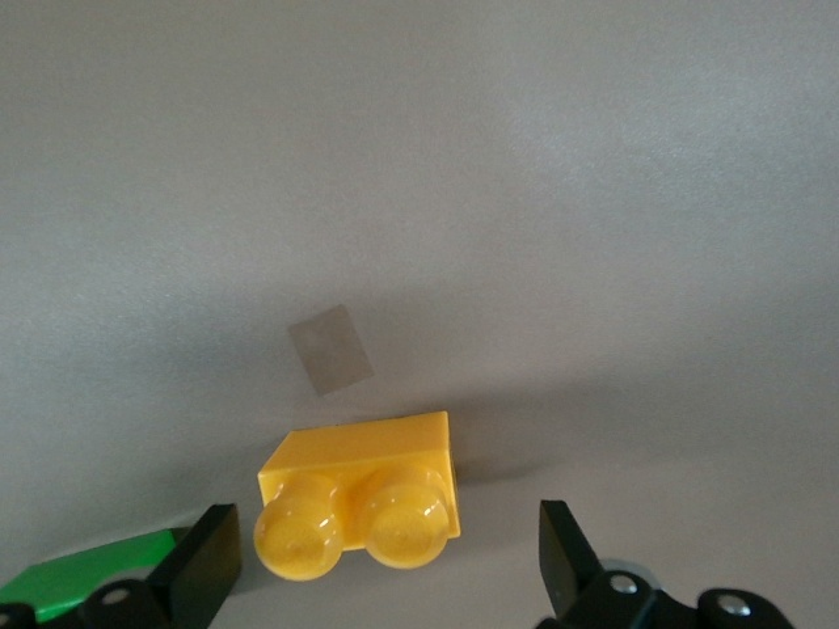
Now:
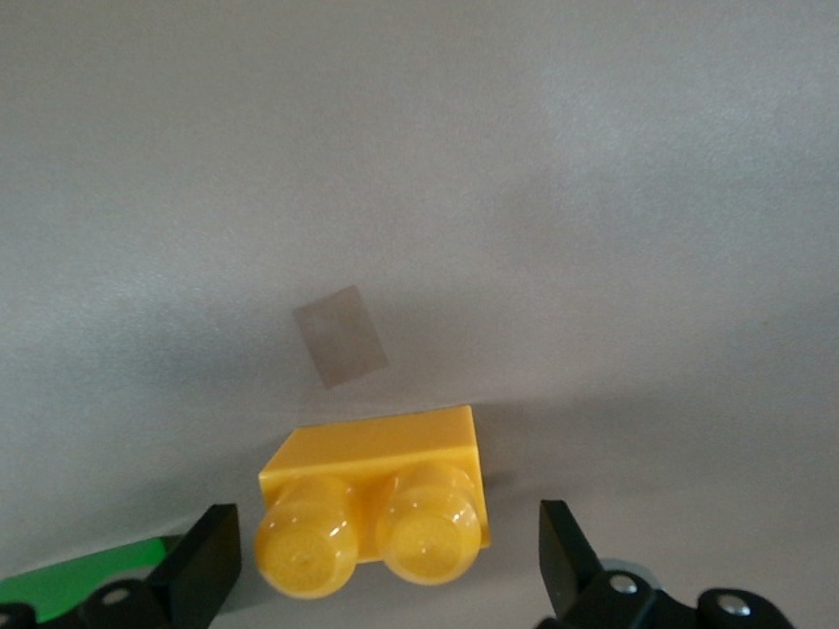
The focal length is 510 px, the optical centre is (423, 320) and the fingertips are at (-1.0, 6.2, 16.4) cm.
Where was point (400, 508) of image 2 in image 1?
[380, 503]
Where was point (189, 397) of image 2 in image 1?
[195, 404]
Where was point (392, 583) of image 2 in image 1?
[377, 569]
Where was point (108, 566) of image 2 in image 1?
[121, 557]
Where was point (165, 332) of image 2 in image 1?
[173, 345]
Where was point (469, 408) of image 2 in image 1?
[446, 413]
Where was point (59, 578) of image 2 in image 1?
[79, 566]
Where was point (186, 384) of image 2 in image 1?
[192, 392]
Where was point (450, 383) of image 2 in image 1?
[431, 387]
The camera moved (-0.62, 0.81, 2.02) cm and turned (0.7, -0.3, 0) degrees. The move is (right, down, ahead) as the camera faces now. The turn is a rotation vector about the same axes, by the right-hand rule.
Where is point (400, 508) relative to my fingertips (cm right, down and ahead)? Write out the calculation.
In image 1: (380, 503)
Lens distortion: small, but the point shifts too little to triangulate reliably
Depth by eye ≈ 12.6 cm
Right of the camera = (x − centre x) × depth ÷ focal length = (400 − 423) × 12.6 ÷ 510 = -0.6 cm
Down from the camera = (y − centre y) × depth ÷ focal length = (508 − 320) × 12.6 ÷ 510 = 4.6 cm
Offset = (right, down, depth) − fingertips = (-0.6, 4.6, 12.6) − (-1.0, 6.2, 16.4) = (0.4, -1.6, -3.8) cm
Between the fingers? no
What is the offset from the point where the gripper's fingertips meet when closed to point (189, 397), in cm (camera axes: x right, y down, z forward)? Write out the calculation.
In image 1: (195, 404)
Lens distortion: small
Without the rotation = (195, 404) rotated by (-0.7, 0.3, 0) degrees = (198, 410)
Parallax in y = 410 − 397 = 13 px
Pixels from centre = 410 − 320 = 90 px
Depth = (focal length × move down − pixels from centre × move ahead) ÷ parallax = (510 × 0.81 − 90 × 2.02) ÷ 13 = (413.1 − 181.8) ÷ 13 = 231.3 ÷ 13 = 17.8 cm
Right of the camera = (x − centre x) × depth ÷ focal length = (189 − 423) × 17.8 ÷ 510 = -8.2 cm
Down from the camera = (y − centre y) × depth ÷ focal length = (397 − 320) × 17.8 ÷ 510 = 2.7 cm
Offset = (right, down, depth) − fingertips = (-8.2, 2.7, 17.8) − (-1.0, 6.2, 16.4) = (-7.2, -3.5, 1.4) cm
Between the fingers? no
